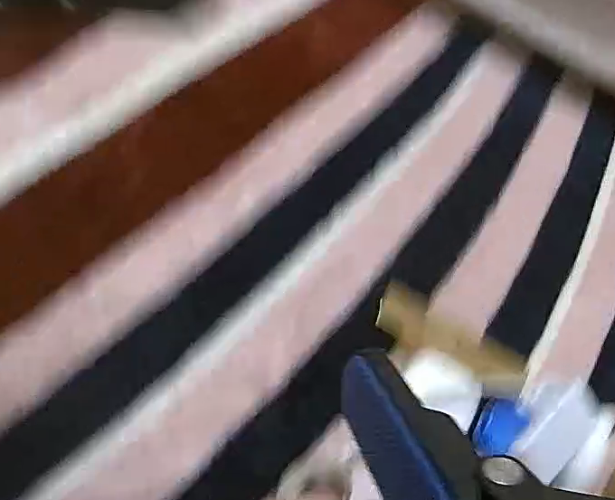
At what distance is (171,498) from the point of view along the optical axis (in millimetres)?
214

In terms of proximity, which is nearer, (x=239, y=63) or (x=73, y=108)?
(x=73, y=108)

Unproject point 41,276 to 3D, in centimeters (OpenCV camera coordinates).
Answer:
(-13.0, 1.4, 25.1)

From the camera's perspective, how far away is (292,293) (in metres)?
0.280

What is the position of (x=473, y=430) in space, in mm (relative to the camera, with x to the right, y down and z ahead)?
(85, 87, 257)

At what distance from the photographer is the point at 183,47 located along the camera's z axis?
36.6 centimetres

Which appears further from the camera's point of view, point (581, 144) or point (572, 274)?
point (581, 144)

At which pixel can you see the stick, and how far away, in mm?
[452, 330], 272 mm

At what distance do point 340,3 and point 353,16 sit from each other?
2.1 cm

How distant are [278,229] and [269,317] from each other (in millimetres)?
52

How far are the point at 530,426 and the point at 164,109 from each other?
27.6cm

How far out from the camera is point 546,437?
241 millimetres

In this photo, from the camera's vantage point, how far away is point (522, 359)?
286mm

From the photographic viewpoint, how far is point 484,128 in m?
0.385

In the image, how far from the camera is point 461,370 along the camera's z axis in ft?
0.861

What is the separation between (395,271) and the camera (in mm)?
300

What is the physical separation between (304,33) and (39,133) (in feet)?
0.701

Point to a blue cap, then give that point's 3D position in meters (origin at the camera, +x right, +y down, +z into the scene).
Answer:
[498, 426], at (0.097, 0.084, 0.251)

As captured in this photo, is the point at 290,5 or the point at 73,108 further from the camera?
the point at 290,5
